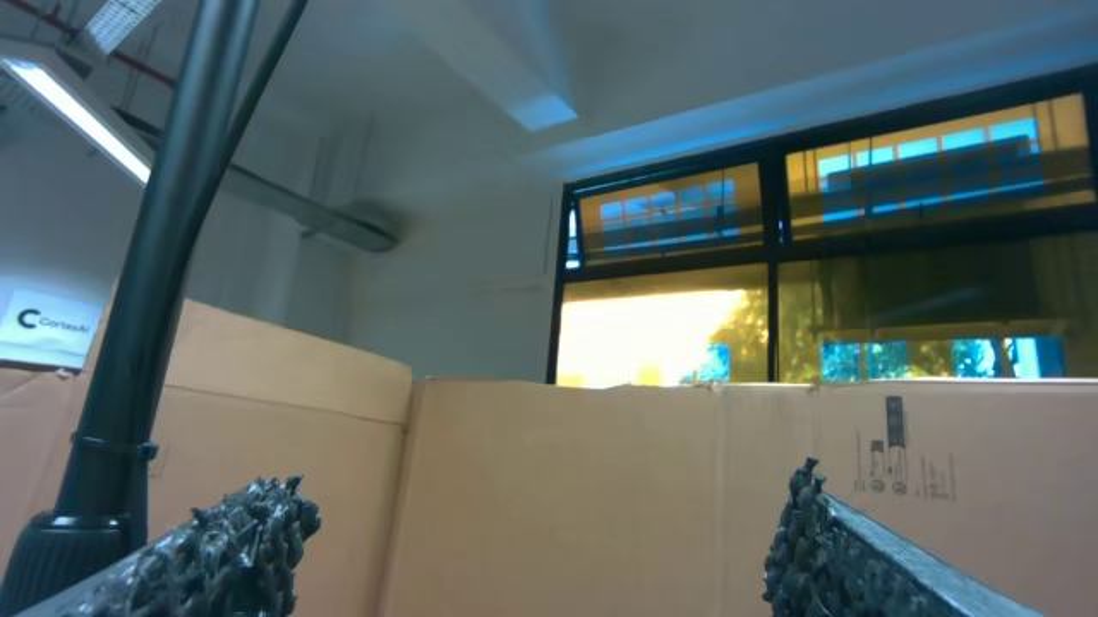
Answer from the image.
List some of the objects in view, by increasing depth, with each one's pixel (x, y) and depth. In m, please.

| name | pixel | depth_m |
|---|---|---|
| black metal pole | [100, 515] | 0.165 |
| brown cardboard box | [242, 398] | 1.004 |
| brown cardboard box | [518, 499] | 1.026 |
| fluorescent ceiling light | [42, 71] | 2.034 |
| black framed window | [954, 237] | 2.297 |
| white sign | [36, 328] | 3.027 |
| metal duct pipe | [362, 230] | 3.801 |

